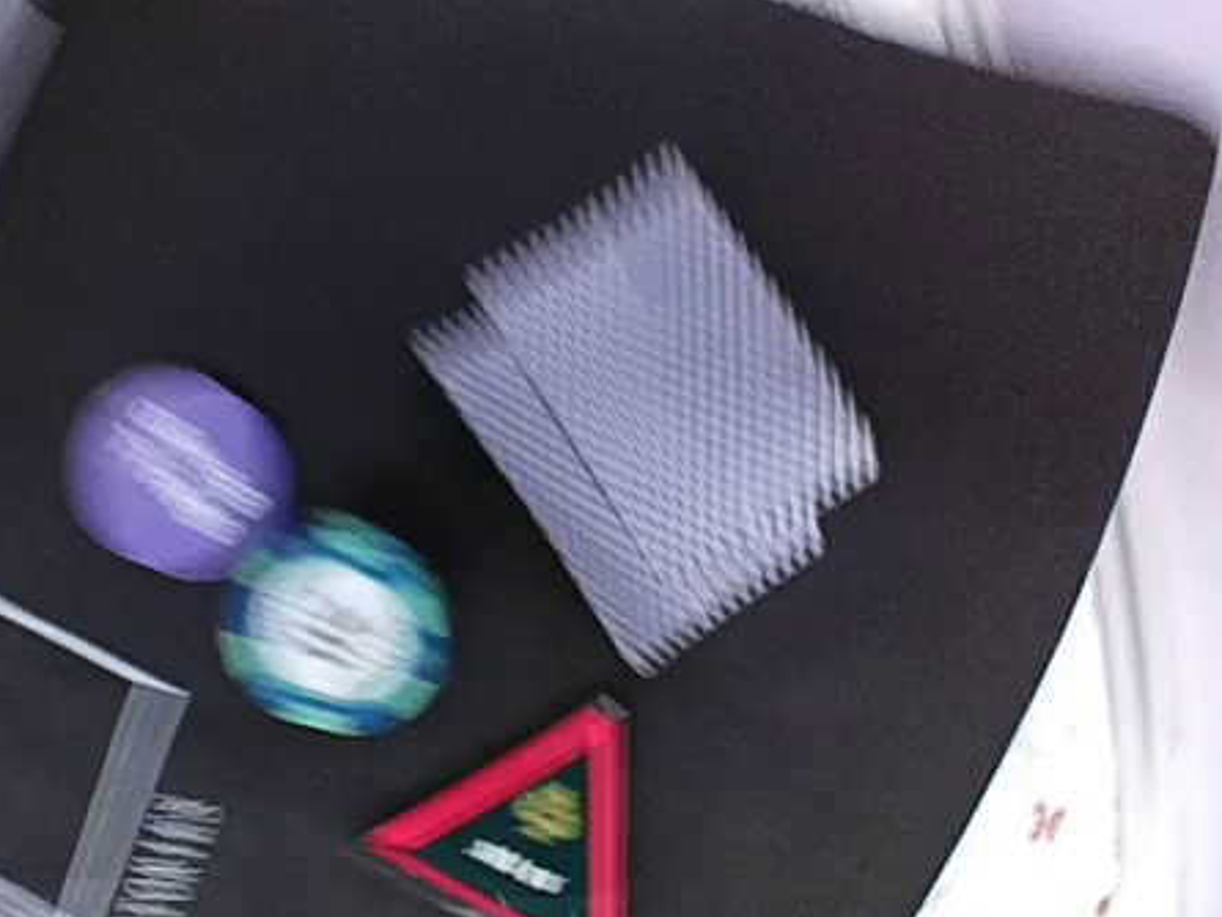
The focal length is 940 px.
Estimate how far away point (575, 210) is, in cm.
23.0
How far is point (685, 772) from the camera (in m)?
0.212
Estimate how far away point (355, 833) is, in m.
0.211
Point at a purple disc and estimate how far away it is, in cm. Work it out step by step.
Location: (179, 473)
Edge pixels: (121, 557), (229, 395)
Span in the image = sqrt((229 - 121)**2 + (557 - 395)**2) = 195 px
Real span ~ 4.8 cm
Distance from the camera = focal length * real span / span in the image = 940 * 4.8 / 195 = 23.1 cm
